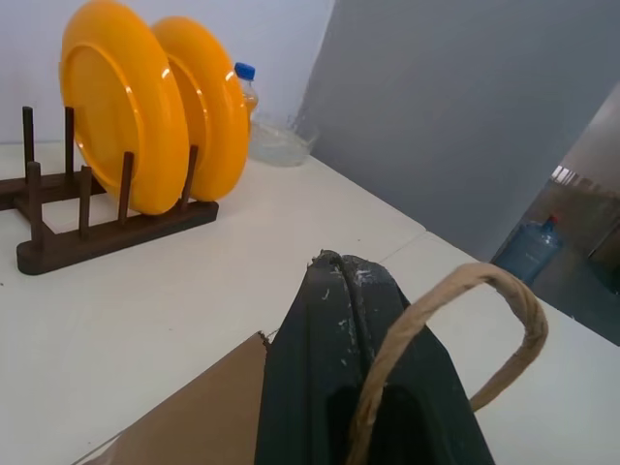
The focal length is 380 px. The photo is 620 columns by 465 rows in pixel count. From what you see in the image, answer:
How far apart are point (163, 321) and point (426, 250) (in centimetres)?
42.6

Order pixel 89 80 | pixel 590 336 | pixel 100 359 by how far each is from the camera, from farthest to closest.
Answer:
pixel 590 336 > pixel 89 80 > pixel 100 359

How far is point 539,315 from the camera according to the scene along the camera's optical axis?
0.215ft

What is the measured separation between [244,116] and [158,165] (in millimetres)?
94

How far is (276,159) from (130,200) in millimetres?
354

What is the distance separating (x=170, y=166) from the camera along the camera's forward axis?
33.6 cm

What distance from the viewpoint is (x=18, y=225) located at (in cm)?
36.0

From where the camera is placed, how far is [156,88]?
0.304m

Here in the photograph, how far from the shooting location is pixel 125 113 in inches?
13.01

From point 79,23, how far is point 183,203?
19.3 cm

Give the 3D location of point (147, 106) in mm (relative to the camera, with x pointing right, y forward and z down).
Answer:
(-134, 311, -107)

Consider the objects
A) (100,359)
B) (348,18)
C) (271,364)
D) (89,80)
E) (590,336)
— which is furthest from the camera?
(348,18)

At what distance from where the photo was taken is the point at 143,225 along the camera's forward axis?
39.7 cm

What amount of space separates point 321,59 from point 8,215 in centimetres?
66.1

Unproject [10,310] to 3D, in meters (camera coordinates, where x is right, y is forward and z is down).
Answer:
(-0.231, 0.289, 0.057)

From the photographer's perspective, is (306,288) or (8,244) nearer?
(306,288)

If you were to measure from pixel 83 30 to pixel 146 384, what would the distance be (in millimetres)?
304

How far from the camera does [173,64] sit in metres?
0.369

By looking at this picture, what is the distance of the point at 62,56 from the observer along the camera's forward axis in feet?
1.187

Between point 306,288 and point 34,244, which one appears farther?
point 34,244

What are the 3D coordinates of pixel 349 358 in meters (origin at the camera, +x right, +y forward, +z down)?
(0.006, 0.060, 0.019)

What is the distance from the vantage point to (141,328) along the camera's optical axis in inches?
12.37

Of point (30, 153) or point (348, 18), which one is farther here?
point (348, 18)
